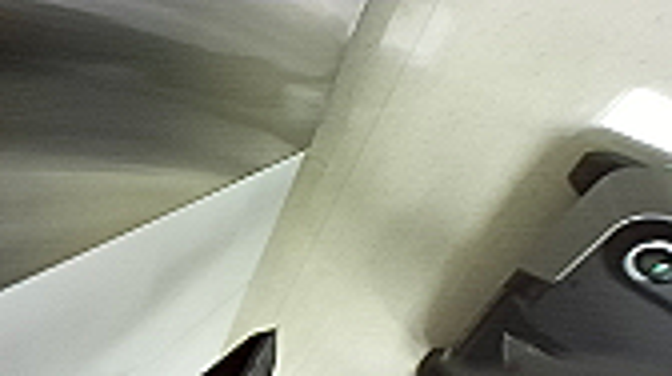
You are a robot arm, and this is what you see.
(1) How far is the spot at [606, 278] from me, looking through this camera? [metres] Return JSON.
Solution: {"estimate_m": 0.46}
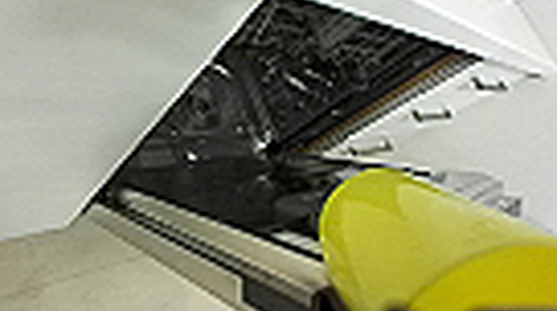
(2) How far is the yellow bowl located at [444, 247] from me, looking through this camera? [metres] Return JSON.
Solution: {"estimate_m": 0.12}
